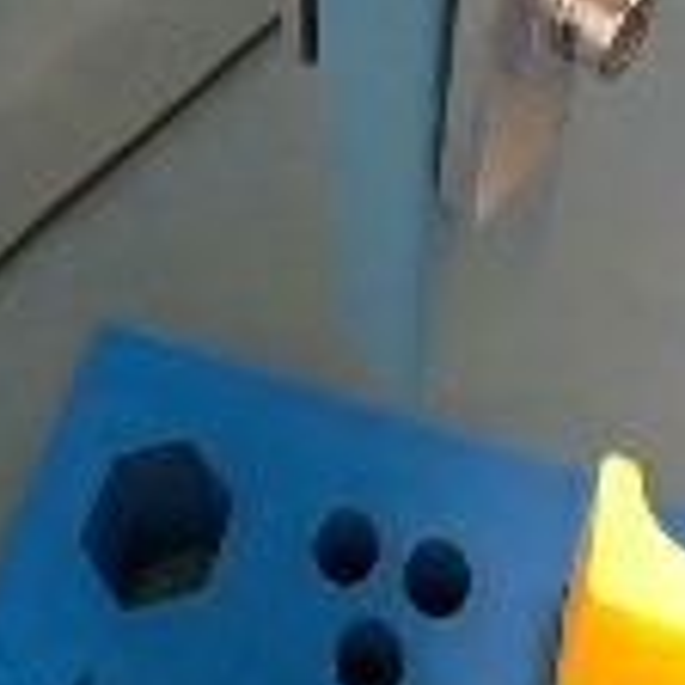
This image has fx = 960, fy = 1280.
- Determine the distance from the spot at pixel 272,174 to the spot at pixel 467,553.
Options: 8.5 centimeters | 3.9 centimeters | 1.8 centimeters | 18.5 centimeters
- 18.5 centimeters
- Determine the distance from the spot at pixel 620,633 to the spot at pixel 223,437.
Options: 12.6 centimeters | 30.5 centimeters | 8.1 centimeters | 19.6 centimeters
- 12.6 centimeters
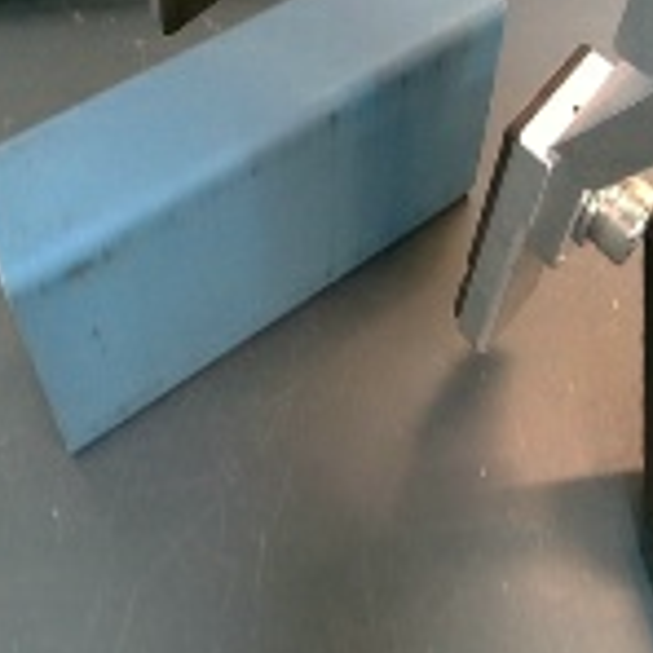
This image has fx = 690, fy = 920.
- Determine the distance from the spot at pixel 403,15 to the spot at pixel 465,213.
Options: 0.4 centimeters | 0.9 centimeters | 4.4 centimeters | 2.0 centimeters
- 4.4 centimeters
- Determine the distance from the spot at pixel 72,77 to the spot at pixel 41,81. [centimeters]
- 0.9 centimeters.
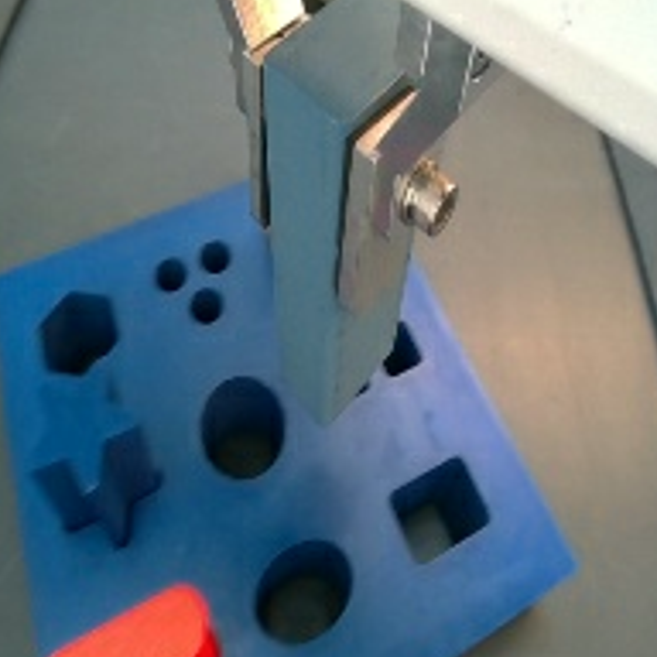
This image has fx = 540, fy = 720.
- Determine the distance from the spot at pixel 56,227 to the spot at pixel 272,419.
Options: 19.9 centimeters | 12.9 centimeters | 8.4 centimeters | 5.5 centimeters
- 19.9 centimeters
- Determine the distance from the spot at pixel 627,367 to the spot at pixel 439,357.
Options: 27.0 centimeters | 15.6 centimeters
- 15.6 centimeters
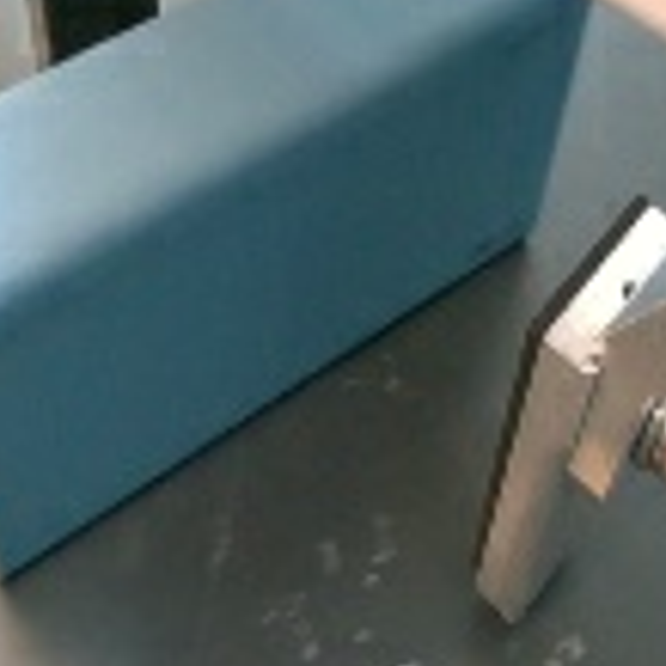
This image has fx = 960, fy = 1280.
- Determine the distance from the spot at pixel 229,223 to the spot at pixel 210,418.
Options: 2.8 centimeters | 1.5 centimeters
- 2.8 centimeters
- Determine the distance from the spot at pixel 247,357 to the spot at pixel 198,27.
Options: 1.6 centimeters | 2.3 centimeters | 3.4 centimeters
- 3.4 centimeters
